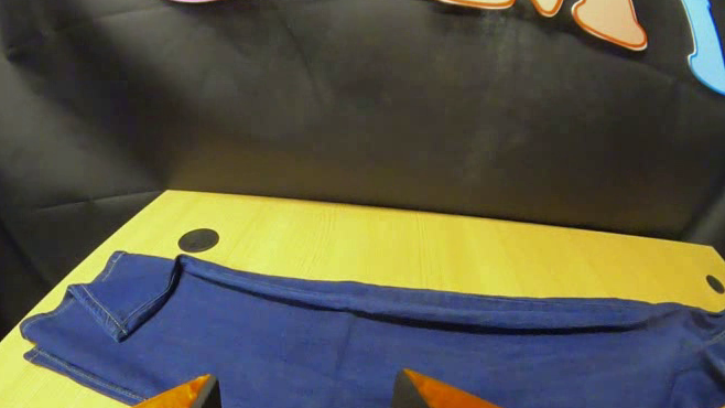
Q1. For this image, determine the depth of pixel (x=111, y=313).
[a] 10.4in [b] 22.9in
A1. a

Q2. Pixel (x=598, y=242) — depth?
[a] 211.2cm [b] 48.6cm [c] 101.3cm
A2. b

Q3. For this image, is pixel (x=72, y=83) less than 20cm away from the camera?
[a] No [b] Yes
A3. a

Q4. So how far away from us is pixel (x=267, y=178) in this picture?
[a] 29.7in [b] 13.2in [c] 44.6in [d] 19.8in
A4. d

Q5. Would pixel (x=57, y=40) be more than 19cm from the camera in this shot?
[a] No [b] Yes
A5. b

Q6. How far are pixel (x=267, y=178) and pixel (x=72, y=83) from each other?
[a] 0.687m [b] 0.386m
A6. b

